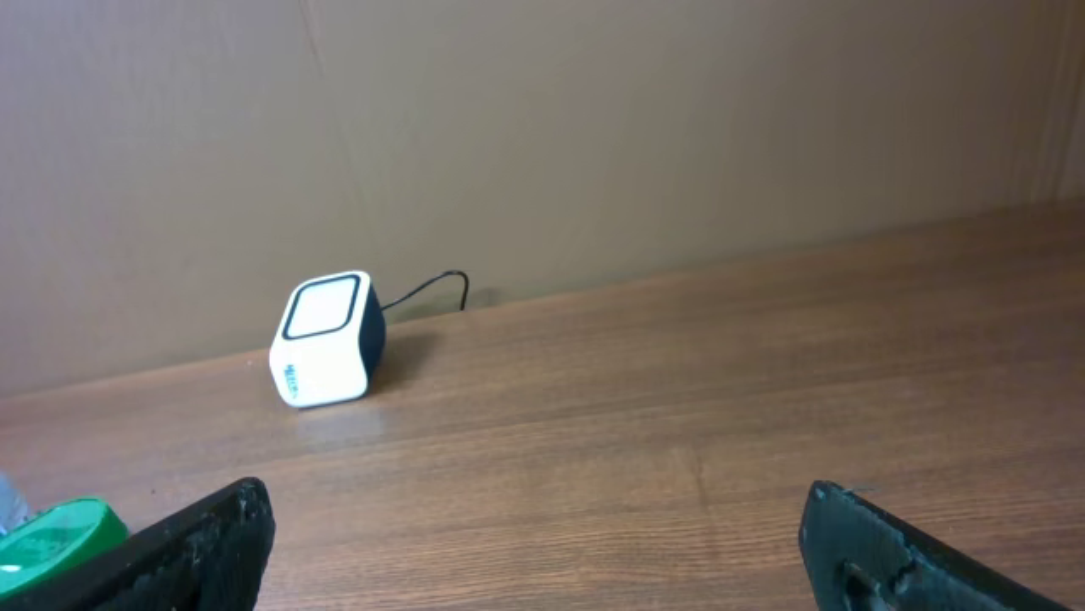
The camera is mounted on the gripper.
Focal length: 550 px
A robot must accept the correct claim about distance to the camera. Which does it accept: the green-lidded jar is nearer or the white barcode scanner is nearer? -> the green-lidded jar is nearer
From the camera's view, which way should the white barcode scanner not be slid if it is meant to get closer to the green-lidded jar sideways: right or left? -> right
If the green-lidded jar and the white barcode scanner swapped places, would the green-lidded jar end up closer to the camera than it is now? -> no
Suppose the green-lidded jar and the white barcode scanner switched positions. On which side of the green-lidded jar would the white barcode scanner then be, right or left? -> left
In image coordinates where y increases downward, which object has the smaller y value: the white barcode scanner or the green-lidded jar? -> the white barcode scanner
